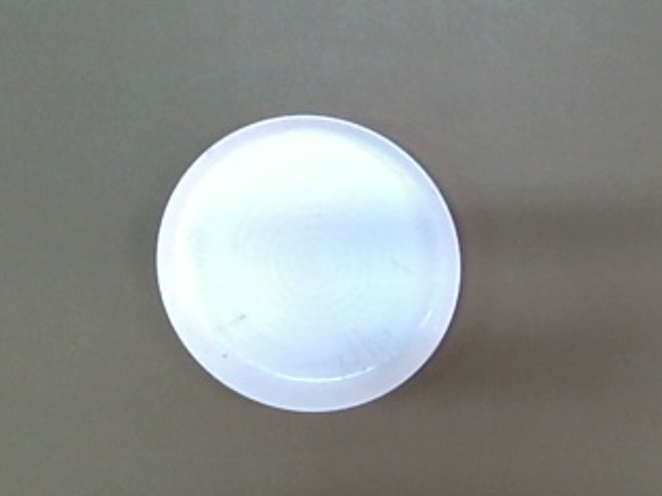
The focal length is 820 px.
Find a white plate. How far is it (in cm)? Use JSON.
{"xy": [307, 255], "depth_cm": 51.1}
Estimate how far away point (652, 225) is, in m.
0.51
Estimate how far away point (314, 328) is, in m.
0.52
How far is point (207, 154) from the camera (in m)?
0.48
